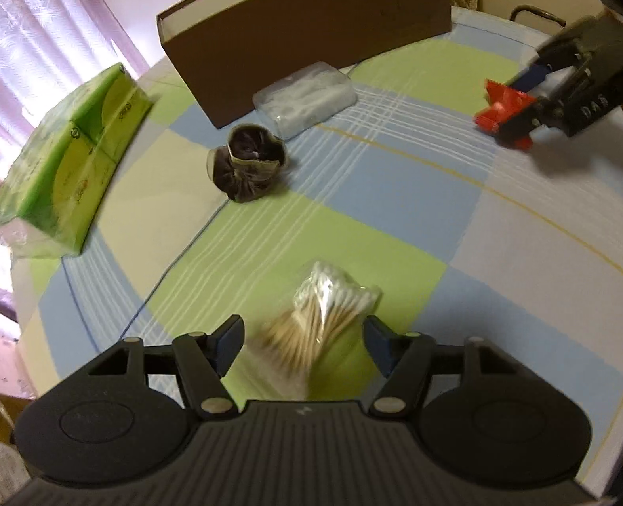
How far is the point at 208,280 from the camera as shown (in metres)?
0.208

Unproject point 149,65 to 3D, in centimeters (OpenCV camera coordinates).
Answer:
(-75.4, -88.2, 102.6)

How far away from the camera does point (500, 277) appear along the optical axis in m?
0.155

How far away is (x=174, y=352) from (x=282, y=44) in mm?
275

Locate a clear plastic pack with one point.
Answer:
(307, 97)

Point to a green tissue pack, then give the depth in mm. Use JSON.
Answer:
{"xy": [68, 162], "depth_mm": 232}

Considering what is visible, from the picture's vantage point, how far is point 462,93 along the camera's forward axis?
0.228 meters

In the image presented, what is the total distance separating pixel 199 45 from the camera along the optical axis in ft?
0.645

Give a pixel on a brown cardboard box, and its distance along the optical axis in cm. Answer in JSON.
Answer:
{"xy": [293, 49], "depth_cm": 24.1}

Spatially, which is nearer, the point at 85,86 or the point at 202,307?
the point at 202,307

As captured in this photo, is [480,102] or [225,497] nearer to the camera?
[225,497]

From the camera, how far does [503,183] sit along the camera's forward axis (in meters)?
0.180

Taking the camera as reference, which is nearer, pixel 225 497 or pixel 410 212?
pixel 225 497

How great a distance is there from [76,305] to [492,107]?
0.434 m

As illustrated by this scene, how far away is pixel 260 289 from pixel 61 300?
0.838 ft

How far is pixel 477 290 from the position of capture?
156mm

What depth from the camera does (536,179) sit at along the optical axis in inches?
6.80

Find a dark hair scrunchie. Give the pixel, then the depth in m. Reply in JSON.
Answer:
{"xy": [246, 166], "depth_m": 0.190}

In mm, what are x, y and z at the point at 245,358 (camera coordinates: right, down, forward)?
(-42, 67, 176)

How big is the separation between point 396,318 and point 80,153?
1.175 ft

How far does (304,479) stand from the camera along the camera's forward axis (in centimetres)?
4.0
